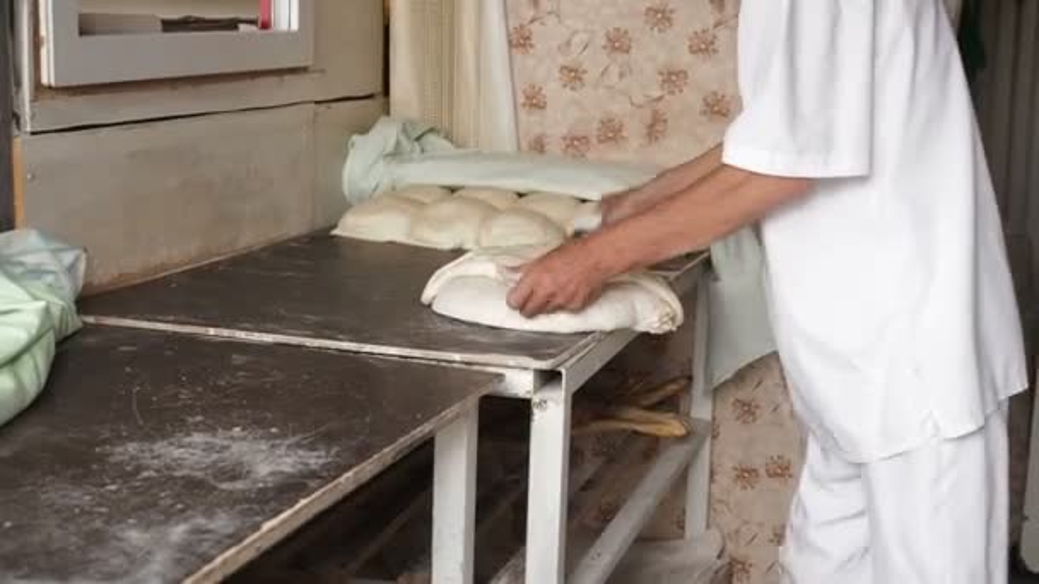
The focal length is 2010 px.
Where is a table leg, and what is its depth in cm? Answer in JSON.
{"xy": [699, 412], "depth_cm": 404.6}
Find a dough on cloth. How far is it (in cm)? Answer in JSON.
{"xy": [498, 277], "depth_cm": 307.4}
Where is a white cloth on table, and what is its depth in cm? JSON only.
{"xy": [576, 180], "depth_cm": 378.3}
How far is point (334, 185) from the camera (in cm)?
388.5
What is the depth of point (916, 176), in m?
2.898
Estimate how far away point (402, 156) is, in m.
3.939
